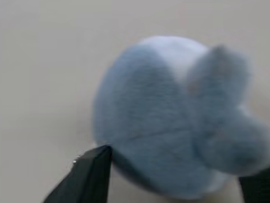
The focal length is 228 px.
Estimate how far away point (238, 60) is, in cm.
6.9
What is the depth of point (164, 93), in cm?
8.2
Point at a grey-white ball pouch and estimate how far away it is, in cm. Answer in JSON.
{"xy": [175, 117], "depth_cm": 8.0}
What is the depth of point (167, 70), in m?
0.082
